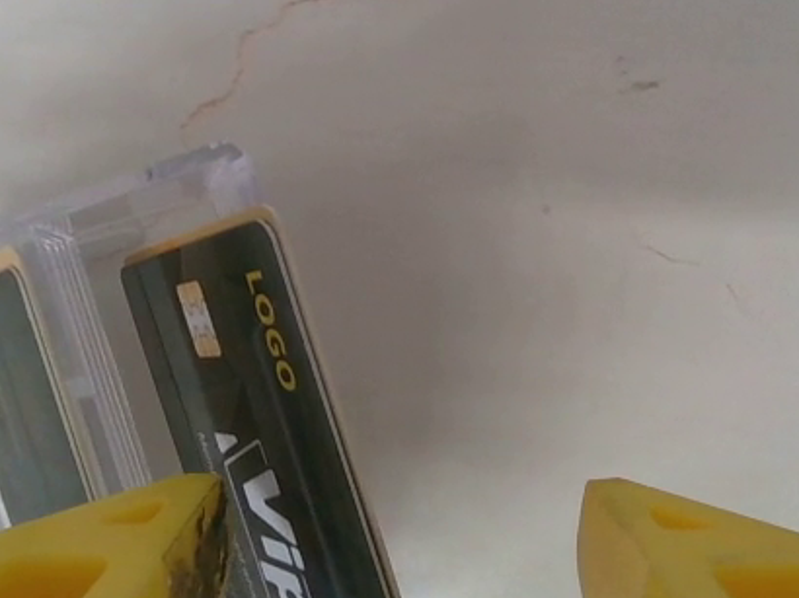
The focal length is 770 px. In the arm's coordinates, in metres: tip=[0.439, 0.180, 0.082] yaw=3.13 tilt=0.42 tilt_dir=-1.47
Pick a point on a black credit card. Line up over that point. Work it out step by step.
Black credit card: pixel (271, 452)
Where the gripper would land: (419, 385)
Offset right in the image: about -0.020 m
Offset up in the image: about 0.002 m
Image right, in the arm's axes = (cos(yaw), sin(yaw)) = (cos(3.13), sin(3.13)) = (-1.000, 0.012)
Image up, in the arm's axes = (-sin(yaw), cos(yaw)) = (-0.012, -1.000)
Move = offset right * image right + offset up * image up = -0.020 * (-1.000, 0.012) + 0.002 * (-0.012, -1.000) = (0.020, -0.002) m
Goal = tip + move = (0.439, 0.180) + (0.020, -0.002) = (0.459, 0.178) m
Length of the move = sqrt(0.020^2 + (-0.002)^2) = 0.02010 m
Lined up before the move (within 0.02 m)? 0.02010 >= 0.02, so no
